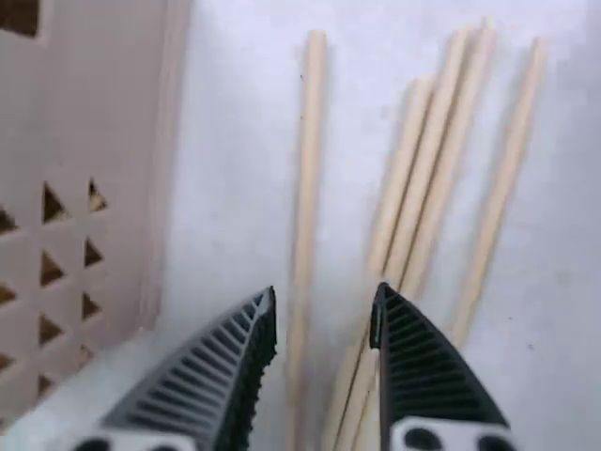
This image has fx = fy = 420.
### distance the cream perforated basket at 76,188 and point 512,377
145 mm

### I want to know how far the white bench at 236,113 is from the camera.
150 mm

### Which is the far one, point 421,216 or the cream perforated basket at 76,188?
point 421,216

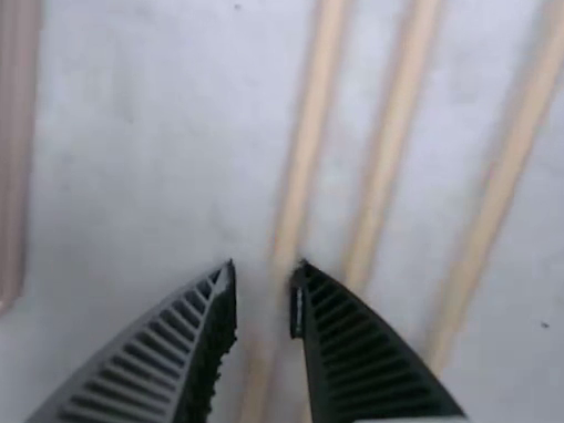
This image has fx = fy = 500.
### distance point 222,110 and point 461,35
56 mm

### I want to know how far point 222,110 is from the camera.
119 mm

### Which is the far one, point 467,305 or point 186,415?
point 467,305

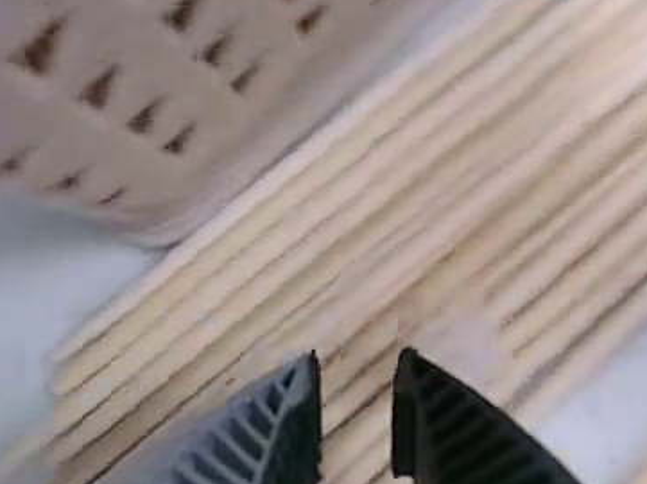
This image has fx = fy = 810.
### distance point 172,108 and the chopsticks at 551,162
81 mm

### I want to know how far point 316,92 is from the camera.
177 mm

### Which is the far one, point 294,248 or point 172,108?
point 294,248

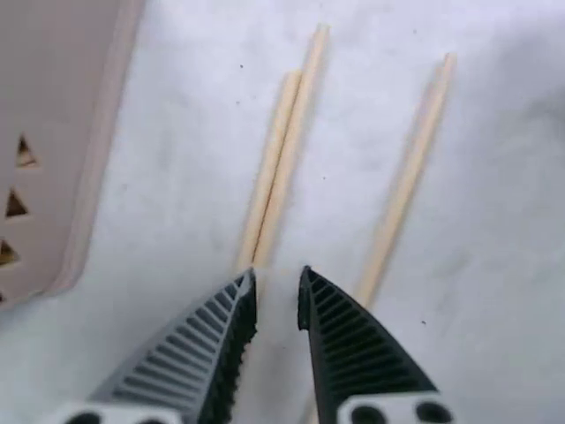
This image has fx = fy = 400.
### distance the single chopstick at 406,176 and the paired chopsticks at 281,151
45 mm

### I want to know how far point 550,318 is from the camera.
133 mm

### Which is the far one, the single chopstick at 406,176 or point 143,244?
point 143,244

